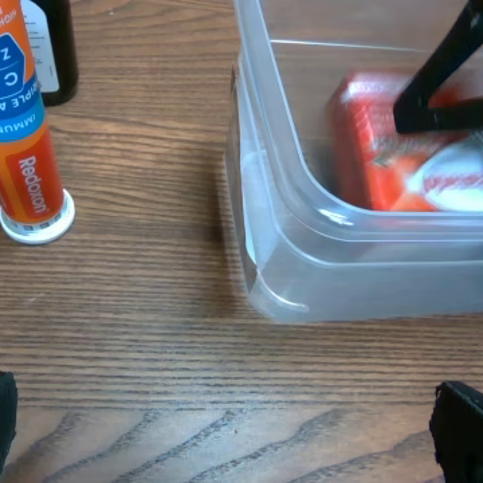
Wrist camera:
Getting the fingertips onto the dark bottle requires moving 3.2 inches left, 2.6 inches up and 6.8 inches forward.
